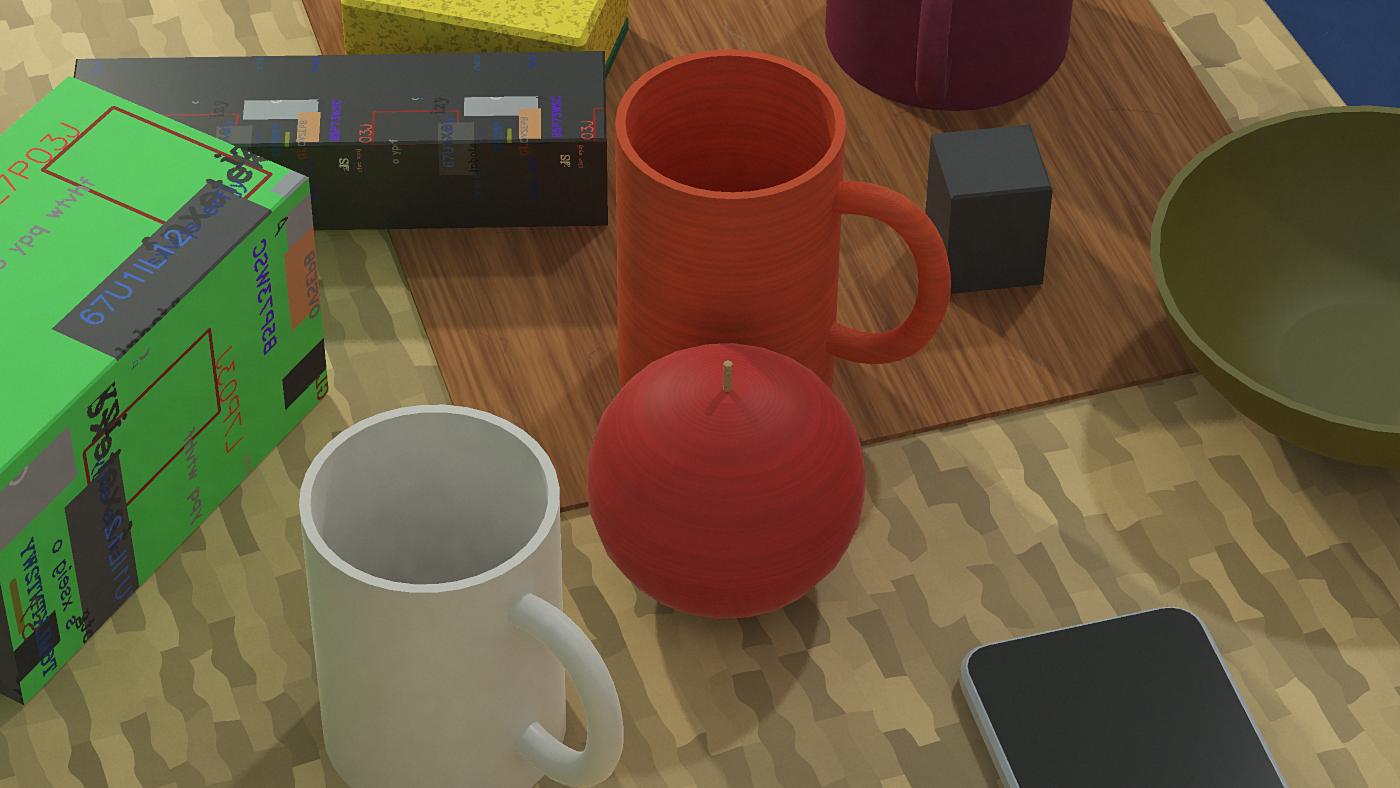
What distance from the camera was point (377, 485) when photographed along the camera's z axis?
3.268 feet

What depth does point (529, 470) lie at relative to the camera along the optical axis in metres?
0.98

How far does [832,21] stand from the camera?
4.045 feet

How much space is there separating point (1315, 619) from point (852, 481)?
15.0cm

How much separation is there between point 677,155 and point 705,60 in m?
0.04

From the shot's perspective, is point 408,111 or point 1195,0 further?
point 1195,0

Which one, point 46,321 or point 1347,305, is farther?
point 1347,305

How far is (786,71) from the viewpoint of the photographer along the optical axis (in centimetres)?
107.6

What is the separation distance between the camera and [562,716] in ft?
3.33

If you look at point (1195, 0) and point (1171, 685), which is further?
point (1195, 0)

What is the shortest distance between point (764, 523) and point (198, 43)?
1.147ft

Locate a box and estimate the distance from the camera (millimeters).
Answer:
[400, 130], 1152 millimeters

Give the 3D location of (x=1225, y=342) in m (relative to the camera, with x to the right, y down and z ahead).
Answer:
(0.168, -0.016, 1.124)

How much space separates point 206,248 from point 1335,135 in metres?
0.37

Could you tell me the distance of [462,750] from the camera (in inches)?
38.66

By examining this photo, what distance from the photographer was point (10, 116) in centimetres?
121.9

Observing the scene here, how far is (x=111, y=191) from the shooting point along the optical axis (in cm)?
105.3

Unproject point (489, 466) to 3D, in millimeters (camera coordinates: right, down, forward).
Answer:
(-59, 20, 993)
